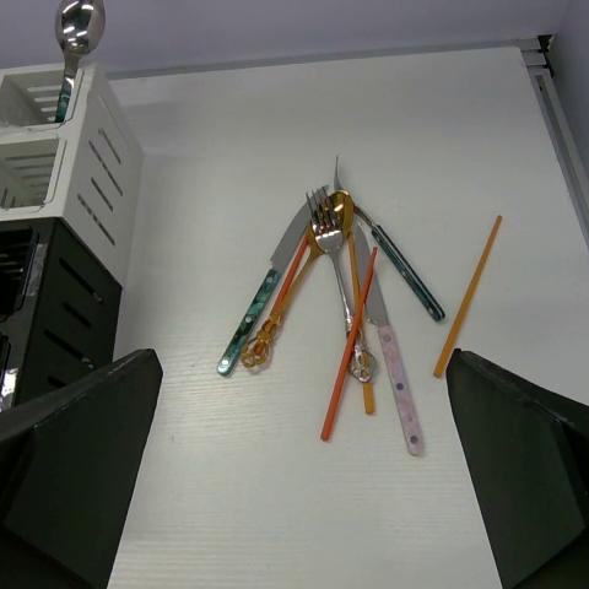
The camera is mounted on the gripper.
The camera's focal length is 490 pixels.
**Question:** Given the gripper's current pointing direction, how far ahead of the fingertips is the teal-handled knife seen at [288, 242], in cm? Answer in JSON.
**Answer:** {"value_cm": 28.4}

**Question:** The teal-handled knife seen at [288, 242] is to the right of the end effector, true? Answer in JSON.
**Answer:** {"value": false}

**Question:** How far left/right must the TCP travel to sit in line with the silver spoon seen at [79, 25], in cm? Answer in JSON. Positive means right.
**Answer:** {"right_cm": -20.5}

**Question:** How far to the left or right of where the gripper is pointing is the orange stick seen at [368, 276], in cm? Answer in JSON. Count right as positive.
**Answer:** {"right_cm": 6.5}

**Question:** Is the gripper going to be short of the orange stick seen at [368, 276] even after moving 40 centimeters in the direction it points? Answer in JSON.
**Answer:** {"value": false}

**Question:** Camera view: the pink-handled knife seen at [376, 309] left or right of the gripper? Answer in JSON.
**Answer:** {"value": "right"}

